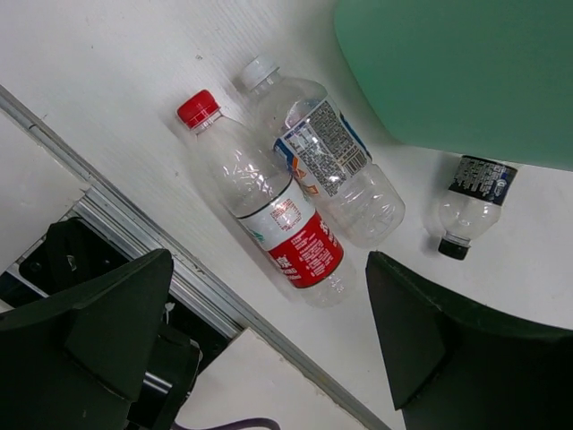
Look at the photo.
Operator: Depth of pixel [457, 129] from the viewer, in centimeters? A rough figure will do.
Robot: 26 centimeters.
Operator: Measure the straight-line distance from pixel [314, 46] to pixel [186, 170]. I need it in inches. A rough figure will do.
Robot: 7 inches.
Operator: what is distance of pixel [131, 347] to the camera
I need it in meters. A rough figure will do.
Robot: 0.11 meters.
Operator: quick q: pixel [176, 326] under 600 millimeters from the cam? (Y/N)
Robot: Y.
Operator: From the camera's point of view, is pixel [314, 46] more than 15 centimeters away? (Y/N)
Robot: Y.
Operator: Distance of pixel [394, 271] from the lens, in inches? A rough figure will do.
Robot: 5 inches.
